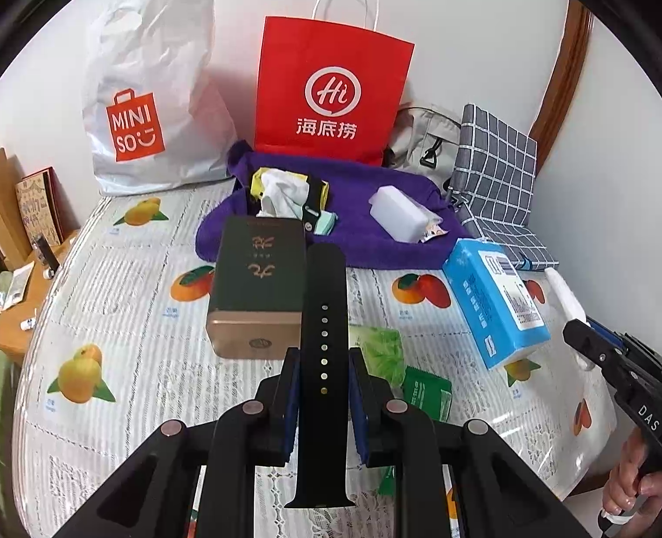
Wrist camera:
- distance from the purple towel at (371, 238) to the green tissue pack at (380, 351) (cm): 13.5
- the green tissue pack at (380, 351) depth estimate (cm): 22.6
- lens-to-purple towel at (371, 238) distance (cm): 30.6
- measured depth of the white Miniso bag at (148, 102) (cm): 22.4
